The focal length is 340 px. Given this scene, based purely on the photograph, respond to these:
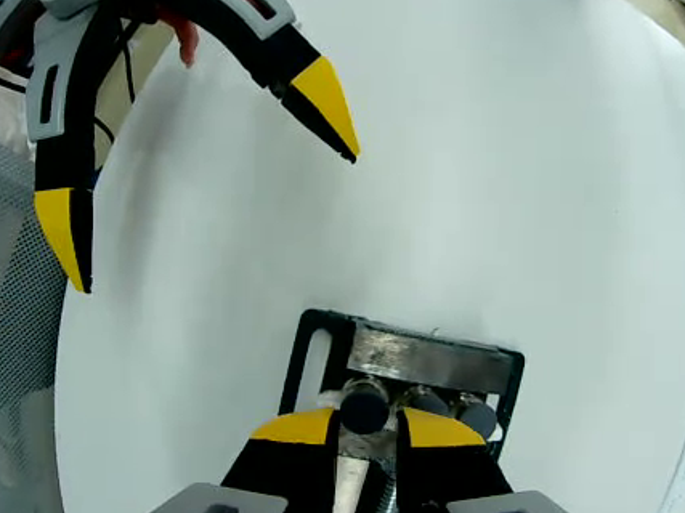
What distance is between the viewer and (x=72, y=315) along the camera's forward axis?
19.4cm

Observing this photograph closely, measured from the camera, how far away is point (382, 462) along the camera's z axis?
0.14 meters

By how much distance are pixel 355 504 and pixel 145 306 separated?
0.17m

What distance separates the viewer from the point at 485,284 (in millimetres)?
195

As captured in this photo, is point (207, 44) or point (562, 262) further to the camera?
point (207, 44)

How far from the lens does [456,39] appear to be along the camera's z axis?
0.747 ft

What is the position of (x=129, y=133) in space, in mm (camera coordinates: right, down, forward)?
(-169, -94, 216)

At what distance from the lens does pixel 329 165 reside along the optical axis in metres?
0.21

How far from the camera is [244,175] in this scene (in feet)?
0.68

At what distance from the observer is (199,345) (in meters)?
0.19

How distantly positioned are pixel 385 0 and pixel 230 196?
0.717 ft

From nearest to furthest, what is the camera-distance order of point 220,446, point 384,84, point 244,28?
point 244,28, point 220,446, point 384,84

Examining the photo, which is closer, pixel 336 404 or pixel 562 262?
pixel 336 404

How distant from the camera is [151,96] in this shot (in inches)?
8.71

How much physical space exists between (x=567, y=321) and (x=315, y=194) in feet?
0.61

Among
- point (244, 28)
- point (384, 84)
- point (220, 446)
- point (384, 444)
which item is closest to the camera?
point (244, 28)

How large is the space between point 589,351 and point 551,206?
10.9 centimetres

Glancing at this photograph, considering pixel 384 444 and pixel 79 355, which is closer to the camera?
pixel 384 444

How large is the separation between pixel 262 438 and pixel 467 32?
1.017ft

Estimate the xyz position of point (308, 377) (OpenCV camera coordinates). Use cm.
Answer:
(-2.0, 7.0, 18.7)

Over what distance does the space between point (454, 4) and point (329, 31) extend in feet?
0.41

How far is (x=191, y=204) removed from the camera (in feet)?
0.67

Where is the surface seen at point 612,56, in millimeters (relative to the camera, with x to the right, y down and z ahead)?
(290, -216, 231)
